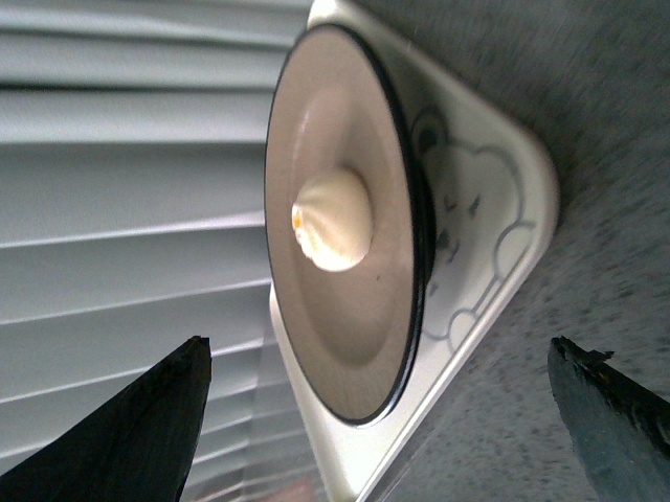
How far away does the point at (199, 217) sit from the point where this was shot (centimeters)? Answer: 45.8
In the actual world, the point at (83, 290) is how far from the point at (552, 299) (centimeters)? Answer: 50.7
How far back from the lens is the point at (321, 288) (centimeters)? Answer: 30.6
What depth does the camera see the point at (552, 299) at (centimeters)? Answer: 15.3
